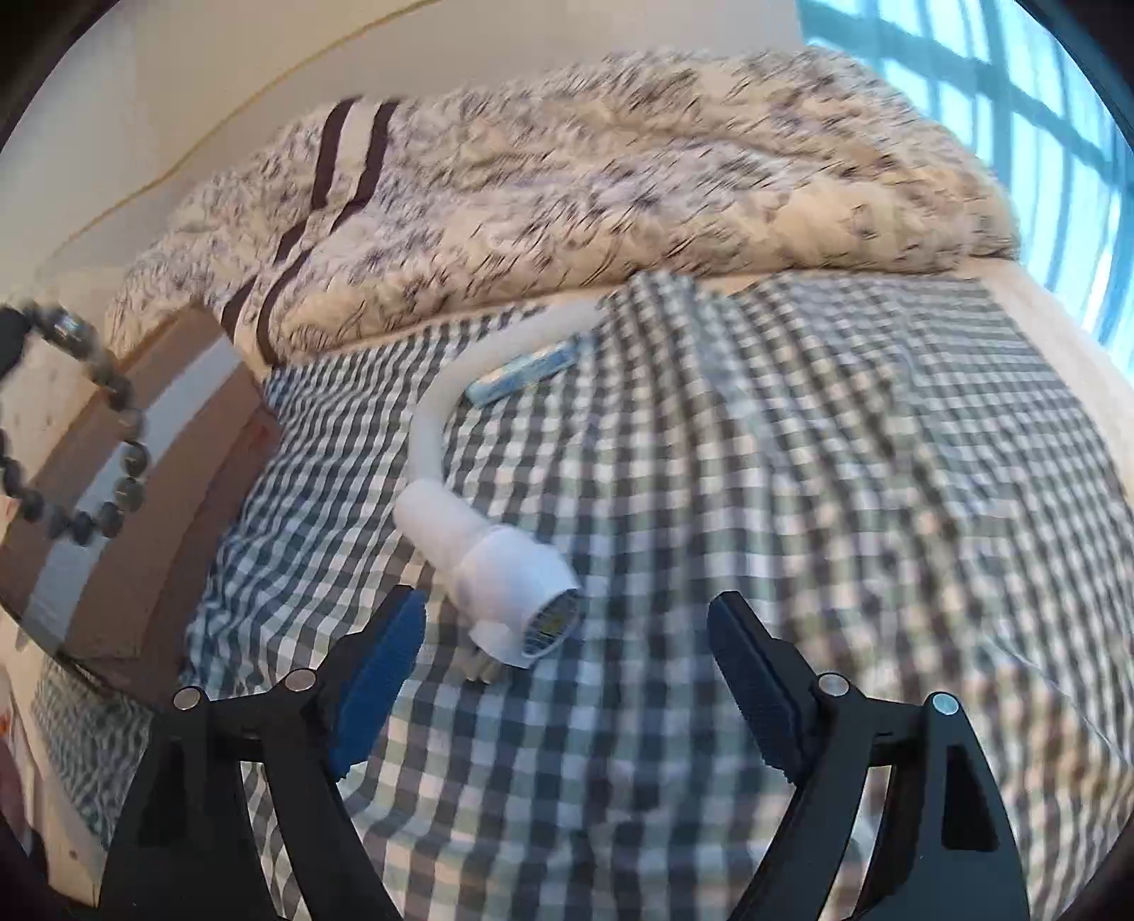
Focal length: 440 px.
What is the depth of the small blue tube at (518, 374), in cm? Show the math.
Physical size ~ 8.0 cm
Edge pixels: (466, 400), (576, 346)
Size in the image = sqrt((576 - 466)**2 + (400 - 346)**2) = 123 px
Depth = focal length * physical size / size in the image = 440 * 8.0 / 123 = 28.6 cm
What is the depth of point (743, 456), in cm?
19.3
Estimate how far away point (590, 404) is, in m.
0.259
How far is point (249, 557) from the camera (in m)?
0.228
